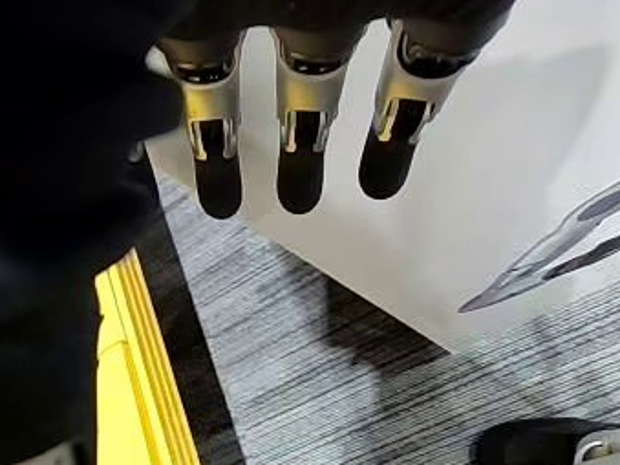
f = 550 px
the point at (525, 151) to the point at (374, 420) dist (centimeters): 41.3
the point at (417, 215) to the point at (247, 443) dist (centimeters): 46.5
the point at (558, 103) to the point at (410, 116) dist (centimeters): 9.7
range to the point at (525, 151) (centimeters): 22.2
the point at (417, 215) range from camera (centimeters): 24.8
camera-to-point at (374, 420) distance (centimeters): 56.6
